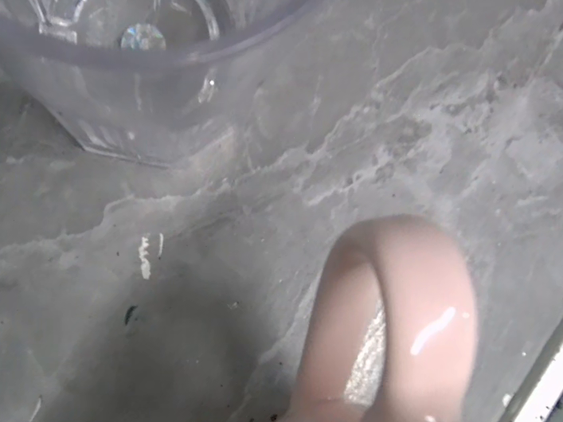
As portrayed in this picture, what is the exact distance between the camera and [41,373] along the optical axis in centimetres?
14.8

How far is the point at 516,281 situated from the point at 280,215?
3.28 inches

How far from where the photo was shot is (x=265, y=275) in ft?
0.55

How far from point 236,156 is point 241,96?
17mm

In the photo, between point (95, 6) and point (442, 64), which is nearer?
point (95, 6)

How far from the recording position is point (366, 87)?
0.18m

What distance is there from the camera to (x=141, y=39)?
0.560ft

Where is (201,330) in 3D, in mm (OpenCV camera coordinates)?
(-26, 35, 161)

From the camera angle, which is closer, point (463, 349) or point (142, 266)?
point (463, 349)

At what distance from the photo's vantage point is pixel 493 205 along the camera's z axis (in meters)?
0.19

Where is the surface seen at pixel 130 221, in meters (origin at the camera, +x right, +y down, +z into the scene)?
(-0.047, 0.004, 0.162)

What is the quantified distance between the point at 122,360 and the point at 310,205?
75 millimetres

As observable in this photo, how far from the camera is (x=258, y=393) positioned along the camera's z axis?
162 millimetres

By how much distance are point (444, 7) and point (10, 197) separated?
0.15 metres

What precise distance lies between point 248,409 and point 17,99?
0.367ft

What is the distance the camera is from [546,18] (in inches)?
7.97

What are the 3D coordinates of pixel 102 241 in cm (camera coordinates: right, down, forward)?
(-5.5, 0.9, 15.9)

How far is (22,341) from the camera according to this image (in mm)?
149

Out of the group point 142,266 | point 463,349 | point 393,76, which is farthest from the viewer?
point 393,76

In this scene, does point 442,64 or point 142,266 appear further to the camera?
point 442,64

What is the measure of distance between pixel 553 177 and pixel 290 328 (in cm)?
10.2

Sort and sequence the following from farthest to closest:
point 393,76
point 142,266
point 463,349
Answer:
point 393,76 → point 142,266 → point 463,349

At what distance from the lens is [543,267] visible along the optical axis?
0.621 ft
